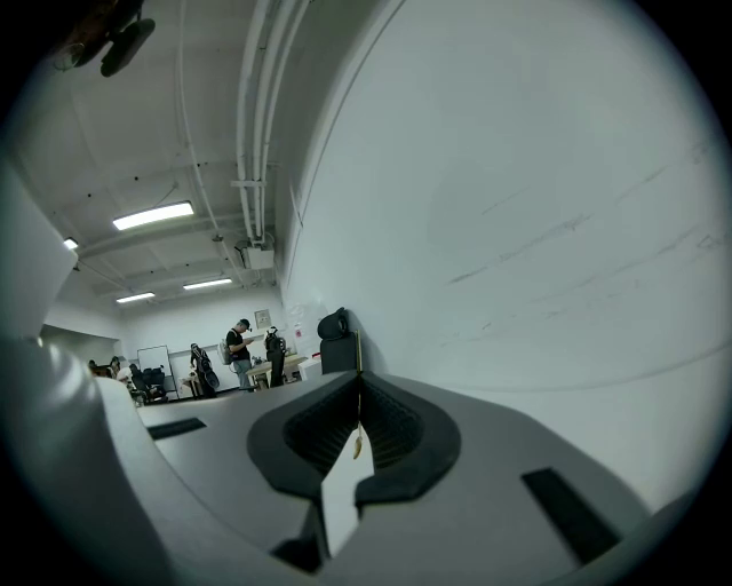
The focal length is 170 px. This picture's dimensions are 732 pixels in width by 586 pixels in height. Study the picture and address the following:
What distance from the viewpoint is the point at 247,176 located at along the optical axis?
1.525 m

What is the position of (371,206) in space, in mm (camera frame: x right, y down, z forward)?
(25, -337, 681)

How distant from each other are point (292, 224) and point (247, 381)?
2.643 m

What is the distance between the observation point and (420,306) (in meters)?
0.551

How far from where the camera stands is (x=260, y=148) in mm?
1228

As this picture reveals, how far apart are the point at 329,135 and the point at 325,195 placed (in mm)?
399

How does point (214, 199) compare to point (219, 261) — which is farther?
point (219, 261)

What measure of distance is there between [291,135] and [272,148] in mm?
358

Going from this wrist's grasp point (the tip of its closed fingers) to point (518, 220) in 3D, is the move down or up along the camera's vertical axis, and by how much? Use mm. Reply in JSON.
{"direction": "up", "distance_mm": 190}

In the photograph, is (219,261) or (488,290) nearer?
(488,290)

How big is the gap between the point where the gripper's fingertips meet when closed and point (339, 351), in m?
0.909

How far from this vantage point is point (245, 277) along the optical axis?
4484 mm

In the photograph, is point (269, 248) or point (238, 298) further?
point (238, 298)

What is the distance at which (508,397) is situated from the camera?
30.5cm

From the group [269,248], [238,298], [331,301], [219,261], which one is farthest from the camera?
[238,298]

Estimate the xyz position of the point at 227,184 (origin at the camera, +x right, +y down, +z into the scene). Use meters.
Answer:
(-2.277, -1.693, 2.150)

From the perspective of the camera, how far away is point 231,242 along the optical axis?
10.197 feet

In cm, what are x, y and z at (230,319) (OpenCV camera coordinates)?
(-398.6, 96.2, 432.5)

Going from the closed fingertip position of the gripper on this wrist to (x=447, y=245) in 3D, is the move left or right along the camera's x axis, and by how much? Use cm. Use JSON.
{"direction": "right", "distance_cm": 22.8}

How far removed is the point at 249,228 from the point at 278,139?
4.499ft

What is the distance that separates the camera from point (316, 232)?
1332mm

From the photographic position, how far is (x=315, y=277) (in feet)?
5.060

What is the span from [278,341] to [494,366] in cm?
242.8

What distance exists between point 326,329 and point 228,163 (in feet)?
9.446

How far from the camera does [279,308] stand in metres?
5.357

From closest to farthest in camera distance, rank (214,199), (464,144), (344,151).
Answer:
1. (464,144)
2. (344,151)
3. (214,199)

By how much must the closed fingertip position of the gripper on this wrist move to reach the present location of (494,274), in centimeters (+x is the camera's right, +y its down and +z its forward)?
(30.0, -8.3, 23.2)
